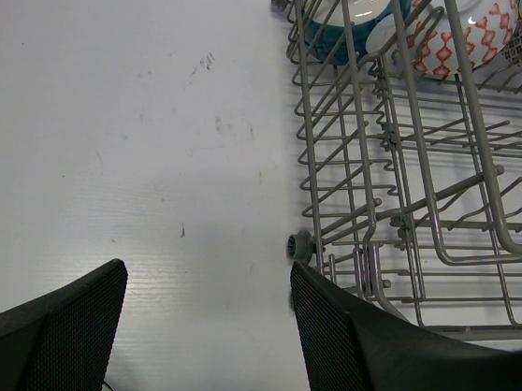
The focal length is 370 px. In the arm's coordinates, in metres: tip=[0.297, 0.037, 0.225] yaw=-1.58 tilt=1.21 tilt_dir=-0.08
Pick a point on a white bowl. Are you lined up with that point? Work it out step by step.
White bowl: at (487, 19)
Going straight down, the gripper lands at: (177, 313)
Error right in the picture ≈ 0.291 m
Error up in the picture ≈ 0.288 m
Picture right, in the arm's axes = (cos(yaw), sin(yaw)) = (cos(-1.58), sin(-1.58)) = (-0.009, -1.000)
Picture up, in the arm's axes = (-sin(yaw), cos(yaw)) = (1.000, -0.009)
Move = error right × picture right + error up × picture up = 0.291 × (-0.009, -1.000) + 0.288 × (1.000, -0.009) = (0.285, -0.294) m
Target = tip + move = (0.297, 0.037) + (0.285, -0.294) = (0.582, -0.257) m
Length of the move = √(0.285² + (-0.294)²) = 0.409 m
Lined up (within 0.02 m)? 0.409 ≥ 0.02, so no
